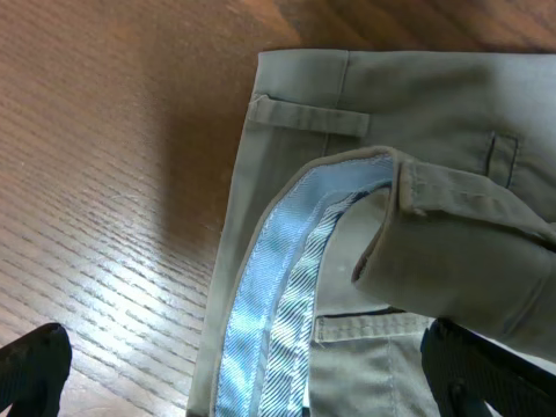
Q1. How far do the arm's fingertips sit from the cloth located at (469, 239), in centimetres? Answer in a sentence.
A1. The separation between the fingertips and the cloth located at (469, 239) measures 6.3 cm.

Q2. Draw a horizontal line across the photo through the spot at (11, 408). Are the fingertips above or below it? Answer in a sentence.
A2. In the photo, the fingertips are above the spot at (11, 408).

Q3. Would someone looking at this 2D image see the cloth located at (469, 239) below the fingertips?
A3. No.

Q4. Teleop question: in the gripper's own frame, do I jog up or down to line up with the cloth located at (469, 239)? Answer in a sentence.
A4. In the gripper's frame, the vertical direction toward the cloth located at (469, 239) is up.

